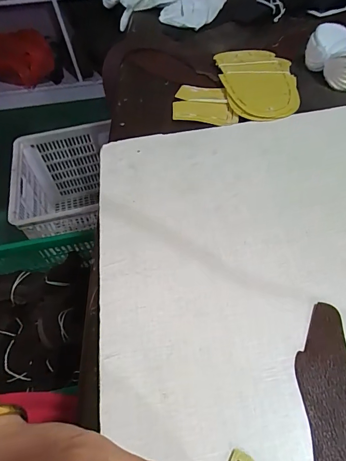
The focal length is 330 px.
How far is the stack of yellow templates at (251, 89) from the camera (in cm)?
46.6
